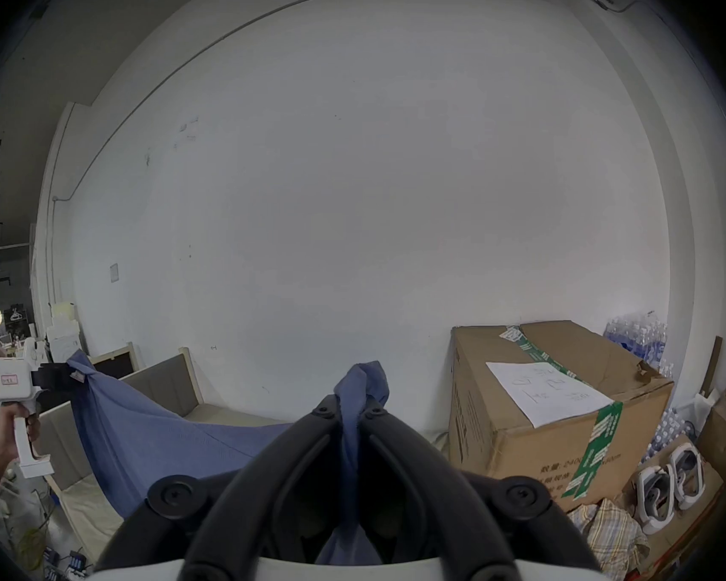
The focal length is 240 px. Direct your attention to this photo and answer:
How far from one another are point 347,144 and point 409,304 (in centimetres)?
71.5

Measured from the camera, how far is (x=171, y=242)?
1188 mm

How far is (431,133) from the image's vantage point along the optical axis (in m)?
0.83

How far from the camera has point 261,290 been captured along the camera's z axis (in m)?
1.07

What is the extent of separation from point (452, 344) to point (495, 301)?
0.805ft

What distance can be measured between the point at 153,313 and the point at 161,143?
50.49 inches

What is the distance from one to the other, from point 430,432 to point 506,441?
0.77 meters

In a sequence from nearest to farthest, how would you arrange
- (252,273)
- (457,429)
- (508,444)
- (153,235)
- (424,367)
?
(508,444)
(457,429)
(424,367)
(252,273)
(153,235)

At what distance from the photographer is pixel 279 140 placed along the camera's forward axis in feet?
3.18

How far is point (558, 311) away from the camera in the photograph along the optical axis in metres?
0.80

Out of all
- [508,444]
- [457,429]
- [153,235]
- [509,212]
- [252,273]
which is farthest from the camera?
[153,235]

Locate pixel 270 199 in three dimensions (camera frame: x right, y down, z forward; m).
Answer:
(-0.424, -0.423, 1.015)

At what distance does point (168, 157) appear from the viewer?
44.79 inches

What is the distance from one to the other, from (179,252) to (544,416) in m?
1.74

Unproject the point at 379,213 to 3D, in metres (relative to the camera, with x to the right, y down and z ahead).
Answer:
(0.066, -0.302, 0.919)

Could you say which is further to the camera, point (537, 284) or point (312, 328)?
point (312, 328)

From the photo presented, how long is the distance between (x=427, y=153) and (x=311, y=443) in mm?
1014

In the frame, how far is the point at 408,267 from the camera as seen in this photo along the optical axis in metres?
0.92

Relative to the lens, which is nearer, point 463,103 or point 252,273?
point 463,103

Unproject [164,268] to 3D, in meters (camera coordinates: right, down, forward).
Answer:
(-1.299, -0.156, 1.228)

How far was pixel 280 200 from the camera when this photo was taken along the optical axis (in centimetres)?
100.4

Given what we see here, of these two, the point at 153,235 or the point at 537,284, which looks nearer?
the point at 537,284

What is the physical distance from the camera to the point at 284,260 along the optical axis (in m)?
1.03
